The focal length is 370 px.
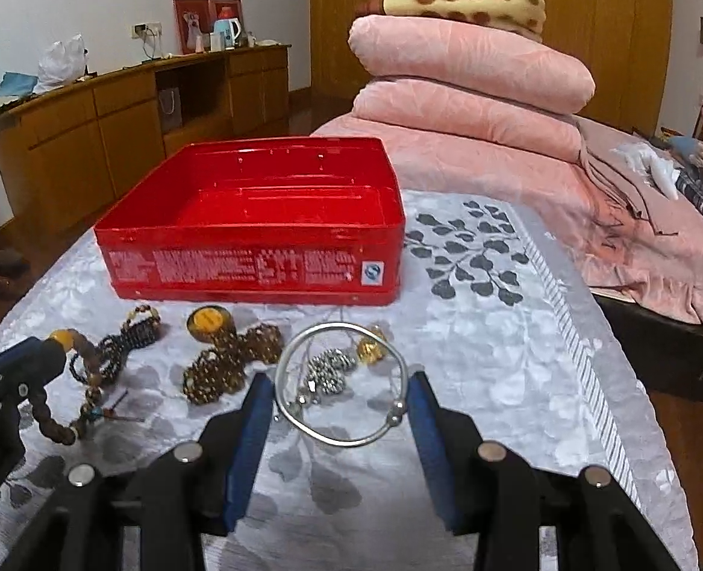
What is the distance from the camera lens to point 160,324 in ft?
0.844

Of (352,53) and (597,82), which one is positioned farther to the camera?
(352,53)

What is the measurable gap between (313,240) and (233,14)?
302.3cm

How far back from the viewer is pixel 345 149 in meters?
0.427

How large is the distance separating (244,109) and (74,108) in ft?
4.177

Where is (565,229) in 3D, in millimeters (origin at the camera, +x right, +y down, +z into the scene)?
(457, -122, 691)

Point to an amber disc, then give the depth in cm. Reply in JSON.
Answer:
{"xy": [209, 321], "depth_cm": 25.4}

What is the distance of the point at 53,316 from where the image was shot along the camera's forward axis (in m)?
0.252

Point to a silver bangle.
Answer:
(342,383)

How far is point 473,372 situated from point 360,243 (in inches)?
4.51

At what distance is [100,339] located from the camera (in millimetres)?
239

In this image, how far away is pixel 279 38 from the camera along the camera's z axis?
292.1 cm

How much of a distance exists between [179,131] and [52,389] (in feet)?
6.357

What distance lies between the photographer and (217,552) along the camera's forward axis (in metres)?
0.134

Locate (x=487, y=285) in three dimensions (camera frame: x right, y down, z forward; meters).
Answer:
(0.117, 0.000, 0.305)

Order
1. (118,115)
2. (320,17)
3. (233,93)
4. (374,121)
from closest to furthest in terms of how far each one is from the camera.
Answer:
(374,121) < (118,115) < (233,93) < (320,17)

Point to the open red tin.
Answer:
[255,223]

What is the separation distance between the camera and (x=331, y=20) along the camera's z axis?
10.375ft

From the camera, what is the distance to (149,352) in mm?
234

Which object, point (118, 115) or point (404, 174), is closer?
point (404, 174)
